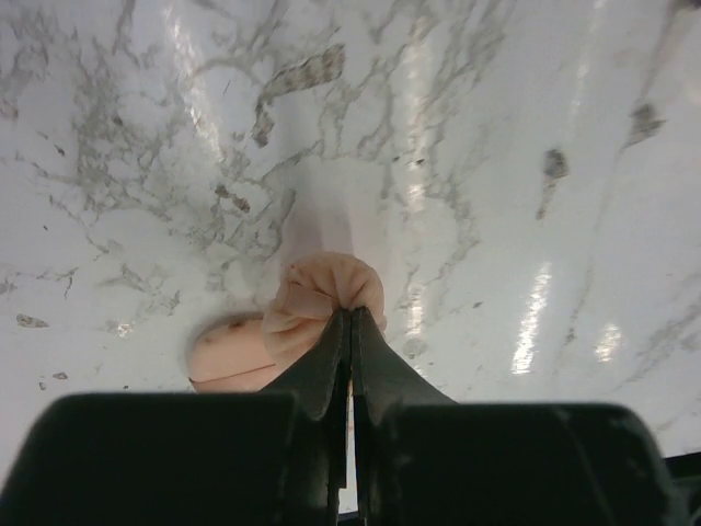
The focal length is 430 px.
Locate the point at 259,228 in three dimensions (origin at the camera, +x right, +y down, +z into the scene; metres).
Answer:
(-0.037, -0.014, 0.161)

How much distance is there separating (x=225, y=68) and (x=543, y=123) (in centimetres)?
10.8

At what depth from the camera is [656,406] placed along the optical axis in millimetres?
277

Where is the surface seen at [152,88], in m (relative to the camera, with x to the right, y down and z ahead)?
(-0.061, -0.053, 0.128)

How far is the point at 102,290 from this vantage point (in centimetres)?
16.9

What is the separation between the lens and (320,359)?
9.8cm

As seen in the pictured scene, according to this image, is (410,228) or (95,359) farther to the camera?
(95,359)

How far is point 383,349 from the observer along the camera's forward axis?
105 millimetres

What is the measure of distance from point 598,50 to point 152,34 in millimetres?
138

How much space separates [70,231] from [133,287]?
0.100 ft

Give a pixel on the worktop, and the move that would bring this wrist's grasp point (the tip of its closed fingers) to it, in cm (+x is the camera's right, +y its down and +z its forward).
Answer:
[494,164], offset (5.2, -5.5, 0.9)

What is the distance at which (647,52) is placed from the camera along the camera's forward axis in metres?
0.14

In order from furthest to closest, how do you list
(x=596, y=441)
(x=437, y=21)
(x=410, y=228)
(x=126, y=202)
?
(x=410, y=228), (x=126, y=202), (x=437, y=21), (x=596, y=441)

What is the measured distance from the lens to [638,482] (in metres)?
0.03

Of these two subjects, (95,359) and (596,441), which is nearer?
(596,441)

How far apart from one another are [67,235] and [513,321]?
0.19m

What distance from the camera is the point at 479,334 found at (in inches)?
8.38

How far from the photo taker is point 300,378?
0.285ft
